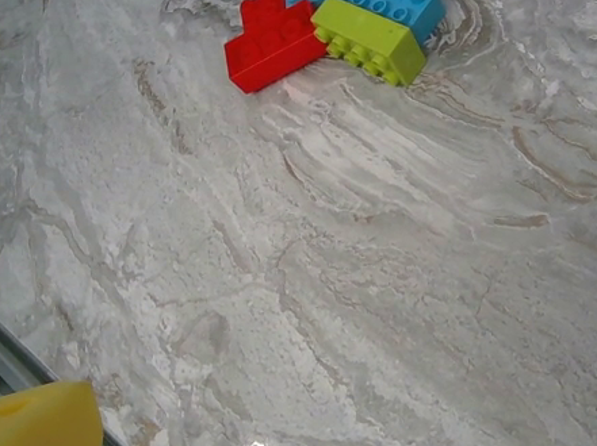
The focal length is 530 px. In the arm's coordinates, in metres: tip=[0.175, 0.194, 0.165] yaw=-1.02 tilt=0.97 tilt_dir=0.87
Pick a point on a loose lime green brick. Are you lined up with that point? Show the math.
Loose lime green brick: pixel (370, 39)
Spot straight below the gripper: (511, 431)
Offset right in the picture ≈ -0.039 m
Offset up in the picture ≈ 0.194 m
Picture right, in the arm's axes = (cos(yaw), sin(yaw)) = (cos(-1.02), sin(-1.02)) = (0.523, -0.852)
Picture up, in the arm's axes = (-sin(yaw), cos(yaw)) = (0.852, 0.523)
Move = offset right × picture right + offset up × picture up = -0.039 × (0.523, -0.852) + 0.194 × (0.852, 0.523) = (0.145, 0.135) m
Goal = tip + move = (0.175, 0.194) + (0.145, 0.135) = (0.320, 0.329) m
Distance to move = √(0.145² + 0.135²) = 0.198 m
Lined up (within 0.02 m)? 0.198 ≥ 0.02, so no
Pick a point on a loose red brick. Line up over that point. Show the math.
Loose red brick: pixel (272, 41)
Spot straight below the gripper: (511, 431)
Offset right in the picture ≈ -0.108 m
Offset up in the picture ≈ 0.228 m
Picture right, in the arm's axes = (cos(yaw), sin(yaw)) = (cos(-1.02), sin(-1.02)) = (0.523, -0.852)
Picture up, in the arm's axes = (-sin(yaw), cos(yaw)) = (0.852, 0.523)
Move = offset right × picture right + offset up × picture up = -0.108 × (0.523, -0.852) + 0.228 × (0.852, 0.523) = (0.138, 0.211) m
Goal = tip + move = (0.175, 0.194) + (0.138, 0.211) = (0.313, 0.405) m
Distance to move = √(0.138² + 0.211²) = 0.252 m
Already lined up (within 0.02 m)? 0.252 ≥ 0.02, so no
